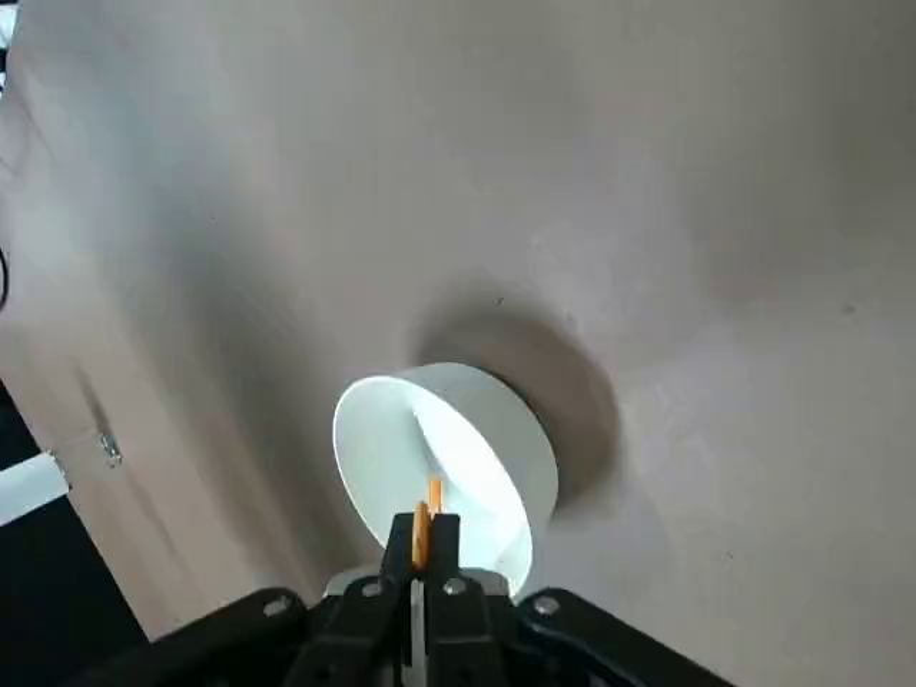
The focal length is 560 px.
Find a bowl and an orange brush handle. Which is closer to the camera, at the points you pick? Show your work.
Bowl: at (442, 458), depth ≈ 30.0 cm
Orange brush handle: at (422, 523), depth ≈ 14.0 cm
Compare the depths: 14.0 < 30.0
Closer: orange brush handle
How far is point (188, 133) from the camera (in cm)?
34.4
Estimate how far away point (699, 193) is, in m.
0.175
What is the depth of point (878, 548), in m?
0.182
